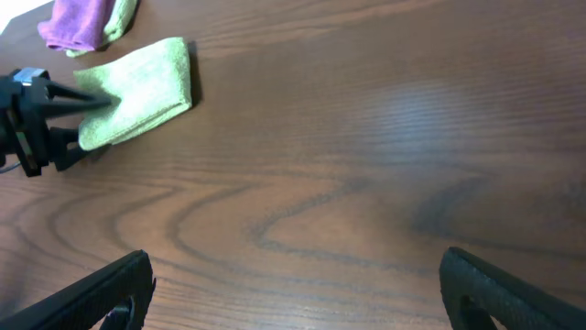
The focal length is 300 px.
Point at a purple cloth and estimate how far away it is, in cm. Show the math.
Position in the image: (71, 31)
Opposite edges: (38, 25), (104, 25)
Size in the image = 104 − 38 = 66 px
True size ≈ 11.7 cm
Depth = focal length × true size / size in the image = 300 × 11.7 / 66 = 53.2 cm
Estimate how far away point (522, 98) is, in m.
0.219
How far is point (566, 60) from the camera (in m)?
0.219
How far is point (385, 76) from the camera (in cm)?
27.2
